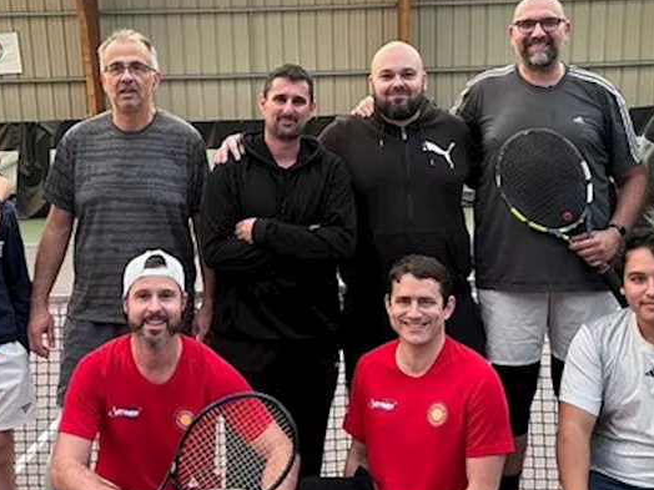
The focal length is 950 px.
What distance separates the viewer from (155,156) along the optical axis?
3.62 meters

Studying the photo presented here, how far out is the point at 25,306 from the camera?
357 centimetres

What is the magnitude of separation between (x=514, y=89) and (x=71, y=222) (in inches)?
70.9

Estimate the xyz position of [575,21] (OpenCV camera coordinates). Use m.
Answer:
(5.16, -4.64, 20.22)

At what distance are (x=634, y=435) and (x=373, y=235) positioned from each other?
1153 millimetres

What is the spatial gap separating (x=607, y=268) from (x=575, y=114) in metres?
0.60

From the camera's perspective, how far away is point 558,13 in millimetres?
3644

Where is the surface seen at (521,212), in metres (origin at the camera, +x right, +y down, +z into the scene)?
(0.70, -0.12, 3.50)

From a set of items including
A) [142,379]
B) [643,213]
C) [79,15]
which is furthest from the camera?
[79,15]

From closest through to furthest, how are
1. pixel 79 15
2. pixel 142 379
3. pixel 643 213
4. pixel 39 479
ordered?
1. pixel 142 379
2. pixel 643 213
3. pixel 39 479
4. pixel 79 15

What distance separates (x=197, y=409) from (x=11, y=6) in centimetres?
1865

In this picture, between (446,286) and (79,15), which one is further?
(79,15)

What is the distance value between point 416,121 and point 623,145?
81cm

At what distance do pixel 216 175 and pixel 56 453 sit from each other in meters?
1.17

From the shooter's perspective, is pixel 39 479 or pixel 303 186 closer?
pixel 303 186

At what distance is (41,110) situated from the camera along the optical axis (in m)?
20.7

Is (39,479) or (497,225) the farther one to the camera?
(39,479)

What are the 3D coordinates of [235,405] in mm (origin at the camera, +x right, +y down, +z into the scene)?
(-292, 512, 2994)

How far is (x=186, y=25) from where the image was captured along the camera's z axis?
1994cm

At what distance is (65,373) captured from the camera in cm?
380

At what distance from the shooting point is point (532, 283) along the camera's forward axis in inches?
140

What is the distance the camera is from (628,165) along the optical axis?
3.73 m

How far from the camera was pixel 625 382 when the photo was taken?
10.6 feet
